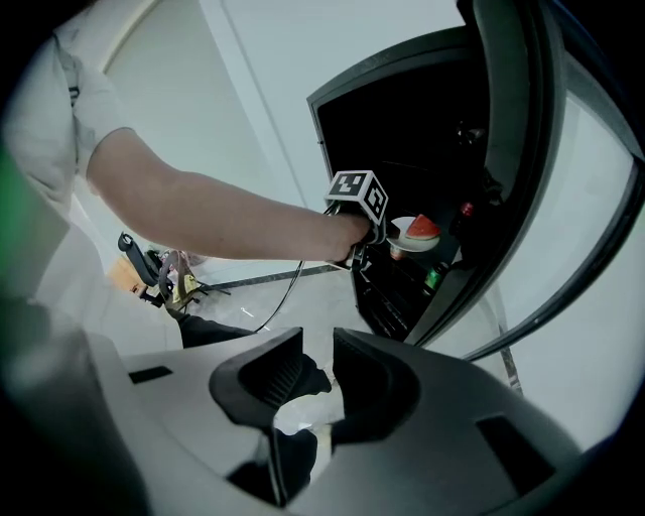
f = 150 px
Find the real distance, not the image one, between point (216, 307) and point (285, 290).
842 mm.
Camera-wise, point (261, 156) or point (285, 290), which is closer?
Point (261, 156).
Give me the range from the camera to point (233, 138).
606 mm.
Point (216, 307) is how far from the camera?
1367 mm.
